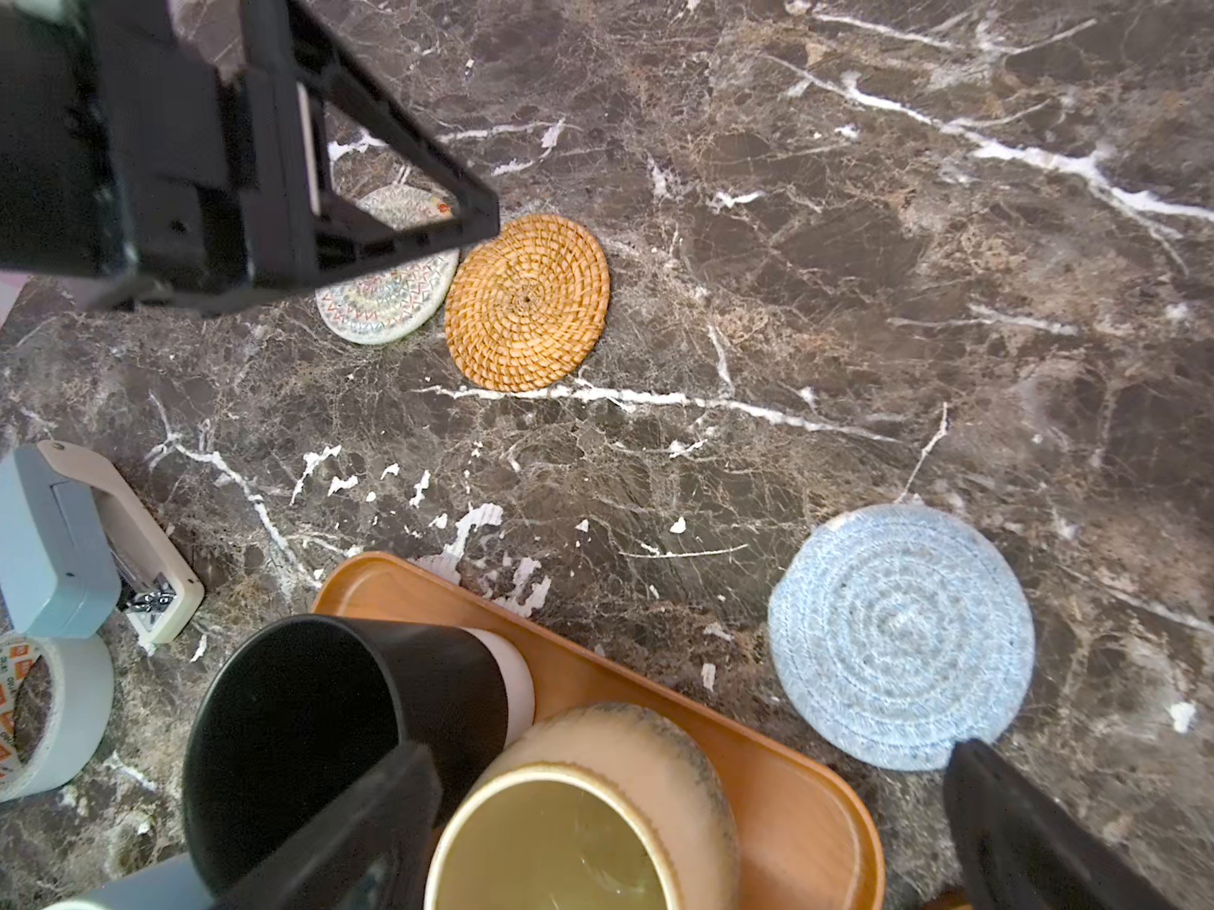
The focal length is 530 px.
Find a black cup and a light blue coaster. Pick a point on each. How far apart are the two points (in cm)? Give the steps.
Black cup: at (327, 690), depth: about 22.2 cm
Light blue coaster: at (902, 634), depth: about 22.9 cm
Difference in the image plane: about 24.6 cm
Depth difference = 22.9 - 22.2 = 0.7 cm
Straight-line distance = sqrt(difference in the image plane^2 + depth difference^2) = sqrt(24.6^2 + 0.7^2) = 24.6 cm
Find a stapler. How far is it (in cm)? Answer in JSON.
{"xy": [82, 553], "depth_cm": 29.1}
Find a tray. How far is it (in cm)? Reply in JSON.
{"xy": [808, 836], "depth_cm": 22.5}
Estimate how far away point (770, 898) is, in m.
0.22
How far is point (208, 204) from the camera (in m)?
0.13
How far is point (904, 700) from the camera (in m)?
0.23
